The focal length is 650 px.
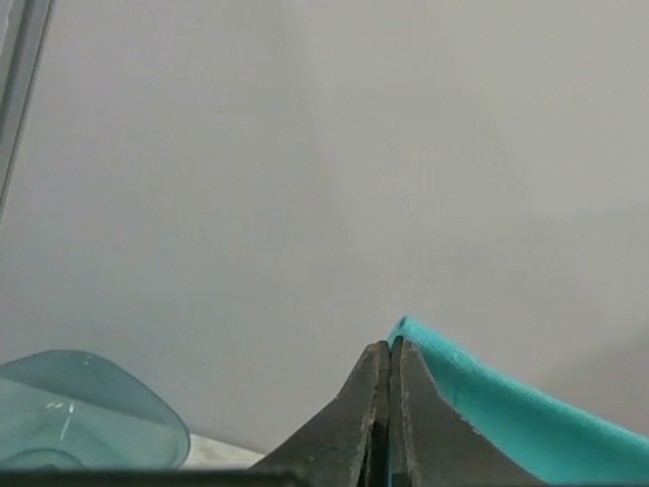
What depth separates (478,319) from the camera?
897mm

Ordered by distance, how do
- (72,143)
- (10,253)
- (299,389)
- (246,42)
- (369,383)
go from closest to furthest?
1. (369,383)
2. (246,42)
3. (72,143)
4. (10,253)
5. (299,389)

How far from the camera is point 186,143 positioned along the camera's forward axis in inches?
31.48

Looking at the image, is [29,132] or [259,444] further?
[259,444]

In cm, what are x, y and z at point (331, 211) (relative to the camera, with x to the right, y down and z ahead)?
(1.0, -3.9, 83.3)

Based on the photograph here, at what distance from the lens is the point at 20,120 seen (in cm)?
78.5

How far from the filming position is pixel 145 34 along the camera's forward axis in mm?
750

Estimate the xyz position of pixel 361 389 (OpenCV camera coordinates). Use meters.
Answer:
(0.006, 0.025, 0.112)

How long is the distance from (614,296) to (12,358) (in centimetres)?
83.9

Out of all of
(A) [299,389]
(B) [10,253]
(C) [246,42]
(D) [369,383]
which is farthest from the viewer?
(A) [299,389]

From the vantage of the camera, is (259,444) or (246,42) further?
(259,444)

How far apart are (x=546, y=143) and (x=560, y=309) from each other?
0.24 meters

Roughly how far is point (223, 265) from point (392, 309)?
9.21 inches

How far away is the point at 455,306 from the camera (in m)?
0.89

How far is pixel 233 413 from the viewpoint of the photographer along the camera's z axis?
3.153 feet

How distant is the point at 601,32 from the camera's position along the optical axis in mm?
741

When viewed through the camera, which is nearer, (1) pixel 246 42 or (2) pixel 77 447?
(1) pixel 246 42

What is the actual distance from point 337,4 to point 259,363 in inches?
19.11

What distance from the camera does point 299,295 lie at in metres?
0.88

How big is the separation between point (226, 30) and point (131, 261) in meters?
0.32

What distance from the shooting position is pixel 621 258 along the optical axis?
2.811ft

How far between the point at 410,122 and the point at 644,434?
642 millimetres

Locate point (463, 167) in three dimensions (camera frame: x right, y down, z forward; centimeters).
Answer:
(17.5, -9.5, 80.8)
